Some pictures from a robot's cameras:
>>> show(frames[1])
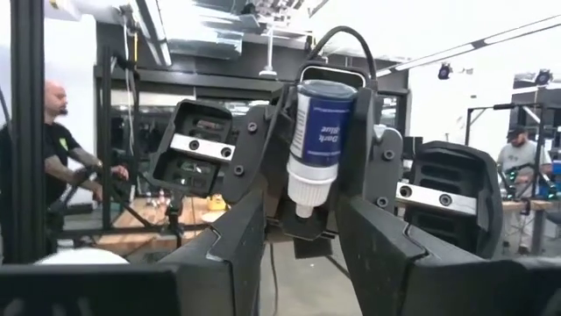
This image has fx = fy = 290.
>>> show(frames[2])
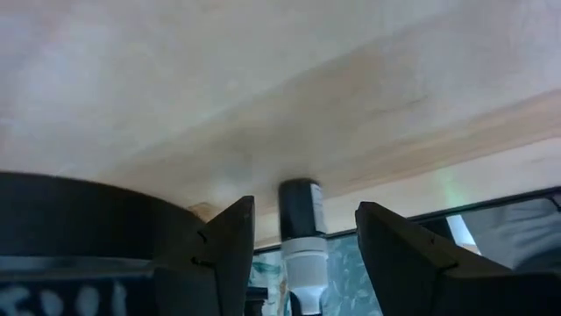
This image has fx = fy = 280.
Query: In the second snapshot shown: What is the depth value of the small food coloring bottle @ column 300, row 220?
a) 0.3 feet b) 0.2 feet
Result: a
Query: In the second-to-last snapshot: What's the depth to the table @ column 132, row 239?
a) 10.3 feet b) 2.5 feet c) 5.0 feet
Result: c
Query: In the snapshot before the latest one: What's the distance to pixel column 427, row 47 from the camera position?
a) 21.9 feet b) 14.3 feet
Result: b
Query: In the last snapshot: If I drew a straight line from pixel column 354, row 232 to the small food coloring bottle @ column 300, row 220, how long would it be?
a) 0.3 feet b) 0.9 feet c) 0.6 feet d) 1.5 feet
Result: a
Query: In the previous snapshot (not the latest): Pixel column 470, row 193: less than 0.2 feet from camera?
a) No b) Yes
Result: a
